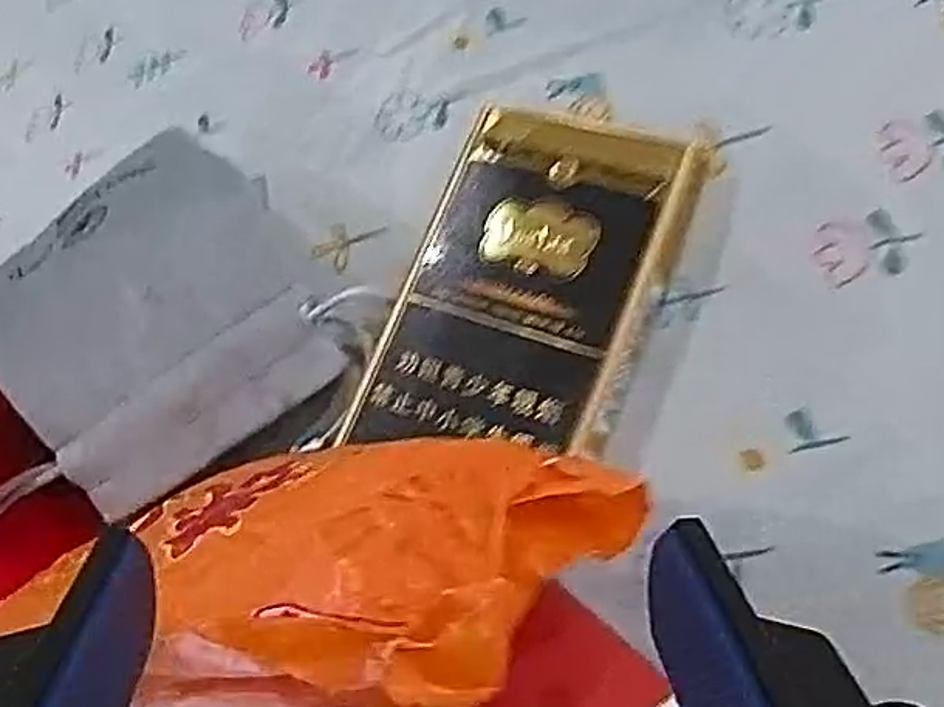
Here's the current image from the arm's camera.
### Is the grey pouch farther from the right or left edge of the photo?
Right

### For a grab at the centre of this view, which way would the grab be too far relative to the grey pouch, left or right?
Right

